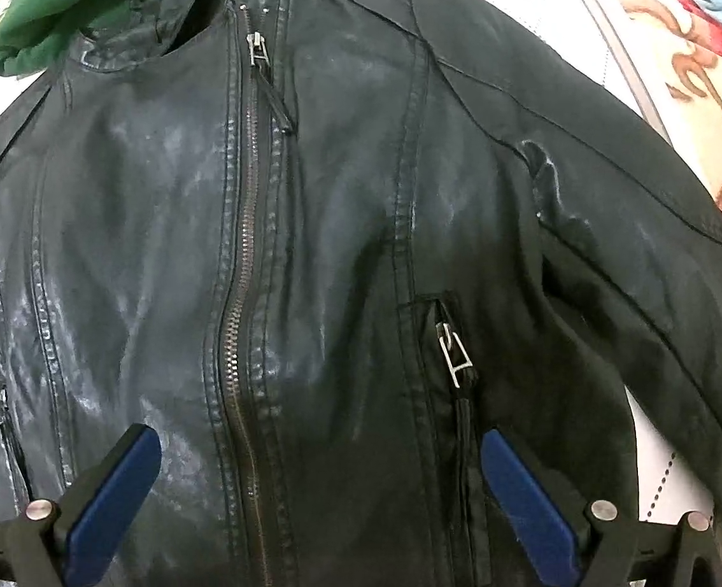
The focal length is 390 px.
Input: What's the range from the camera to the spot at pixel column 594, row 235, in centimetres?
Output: Approximately 19.1 centimetres.
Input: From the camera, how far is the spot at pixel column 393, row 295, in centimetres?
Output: Close to 19.5 centimetres.
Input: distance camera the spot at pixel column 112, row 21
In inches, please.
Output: 10.6 inches or so.
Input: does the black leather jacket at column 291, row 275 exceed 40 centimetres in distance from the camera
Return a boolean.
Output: false
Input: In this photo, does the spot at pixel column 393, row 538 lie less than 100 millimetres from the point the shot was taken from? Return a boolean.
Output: false
